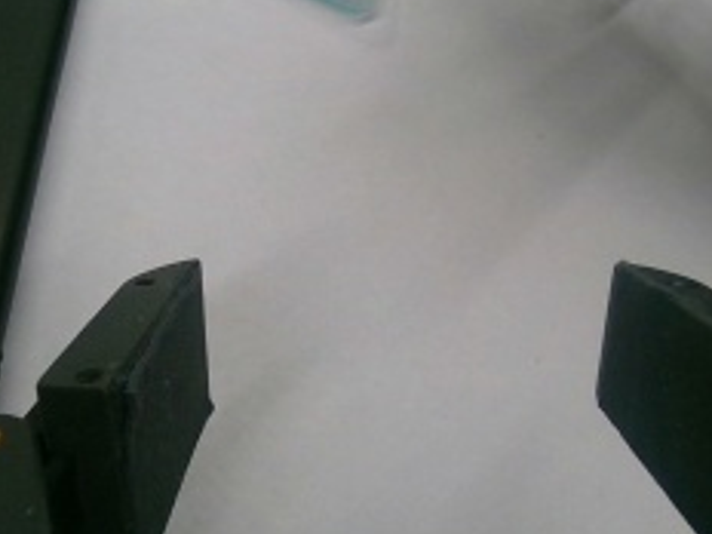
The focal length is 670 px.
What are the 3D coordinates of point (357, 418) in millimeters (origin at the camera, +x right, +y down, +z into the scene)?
(0, 38, 163)

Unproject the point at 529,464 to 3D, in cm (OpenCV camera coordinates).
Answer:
(4.7, 5.3, 17.8)

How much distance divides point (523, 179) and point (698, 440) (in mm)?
164

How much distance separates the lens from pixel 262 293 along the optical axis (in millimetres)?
169

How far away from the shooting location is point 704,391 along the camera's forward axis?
84 mm

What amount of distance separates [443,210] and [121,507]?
158mm

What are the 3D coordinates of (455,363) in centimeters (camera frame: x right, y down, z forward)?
(2.7, 2.7, 18.5)

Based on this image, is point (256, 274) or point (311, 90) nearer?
point (256, 274)

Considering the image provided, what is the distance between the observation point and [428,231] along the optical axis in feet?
0.67

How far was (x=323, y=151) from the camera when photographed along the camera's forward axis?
0.665ft

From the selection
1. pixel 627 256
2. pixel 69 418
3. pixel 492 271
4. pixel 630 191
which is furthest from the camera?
pixel 630 191

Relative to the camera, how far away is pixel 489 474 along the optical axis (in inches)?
6.72

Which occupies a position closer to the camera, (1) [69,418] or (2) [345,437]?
(1) [69,418]

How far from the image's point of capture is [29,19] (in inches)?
6.60

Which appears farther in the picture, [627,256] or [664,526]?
[627,256]

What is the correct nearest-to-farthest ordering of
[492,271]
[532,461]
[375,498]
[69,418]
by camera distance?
[69,418]
[375,498]
[532,461]
[492,271]

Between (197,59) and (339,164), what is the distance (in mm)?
52

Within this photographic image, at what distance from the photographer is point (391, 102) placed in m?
0.23

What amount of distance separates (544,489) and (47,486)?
0.467 ft

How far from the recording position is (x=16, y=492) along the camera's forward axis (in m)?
0.06

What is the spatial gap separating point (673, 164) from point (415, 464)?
0.20m

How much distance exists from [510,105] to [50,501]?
228mm

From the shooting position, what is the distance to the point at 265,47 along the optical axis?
21.5cm
